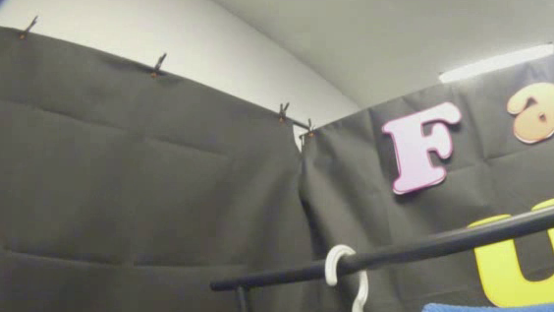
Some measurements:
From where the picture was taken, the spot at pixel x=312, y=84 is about 255.0 centimeters away.
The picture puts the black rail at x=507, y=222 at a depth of 16.6 centimeters.
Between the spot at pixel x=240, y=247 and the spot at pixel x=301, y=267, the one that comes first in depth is the spot at pixel x=301, y=267.
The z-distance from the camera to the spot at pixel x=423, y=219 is 85.3 centimeters.
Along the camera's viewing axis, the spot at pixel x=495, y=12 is 182.6 centimeters out.
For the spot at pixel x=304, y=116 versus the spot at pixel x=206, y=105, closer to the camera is the spot at pixel x=206, y=105.
